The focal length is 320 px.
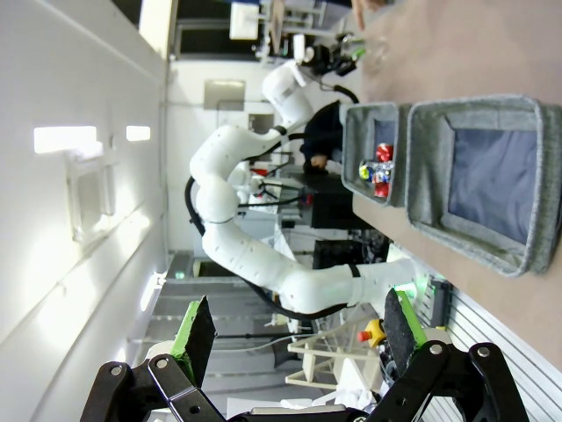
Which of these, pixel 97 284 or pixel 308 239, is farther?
pixel 308 239

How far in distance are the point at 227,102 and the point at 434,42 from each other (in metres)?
5.58

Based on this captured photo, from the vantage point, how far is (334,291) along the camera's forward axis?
0.83 meters

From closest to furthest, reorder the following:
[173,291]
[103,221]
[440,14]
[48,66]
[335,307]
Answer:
1. [440,14]
2. [335,307]
3. [48,66]
4. [103,221]
5. [173,291]

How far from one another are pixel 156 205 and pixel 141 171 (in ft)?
3.04

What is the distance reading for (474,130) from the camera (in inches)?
18.05

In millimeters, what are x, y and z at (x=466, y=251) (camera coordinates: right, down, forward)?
(268, 48, 409)

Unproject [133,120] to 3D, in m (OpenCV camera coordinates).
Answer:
(-1.908, -1.279, 3.797)

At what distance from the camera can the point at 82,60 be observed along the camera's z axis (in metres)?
2.22

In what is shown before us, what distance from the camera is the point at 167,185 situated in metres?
5.74

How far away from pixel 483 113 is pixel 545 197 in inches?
7.85

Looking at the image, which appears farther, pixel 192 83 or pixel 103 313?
pixel 192 83

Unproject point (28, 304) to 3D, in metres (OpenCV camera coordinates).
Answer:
(-1.601, 0.551, 1.564)

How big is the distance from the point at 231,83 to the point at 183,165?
1765 mm

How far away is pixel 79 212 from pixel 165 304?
2.40 metres

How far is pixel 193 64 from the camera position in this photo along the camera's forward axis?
5441 millimetres

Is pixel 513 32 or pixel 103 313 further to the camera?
pixel 103 313

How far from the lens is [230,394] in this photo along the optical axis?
3.28 m

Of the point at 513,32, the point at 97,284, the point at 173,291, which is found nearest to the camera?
the point at 513,32

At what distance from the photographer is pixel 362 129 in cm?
86.7

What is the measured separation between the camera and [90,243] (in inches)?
103.03

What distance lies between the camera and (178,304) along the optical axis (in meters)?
4.46

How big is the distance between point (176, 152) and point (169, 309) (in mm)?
2852
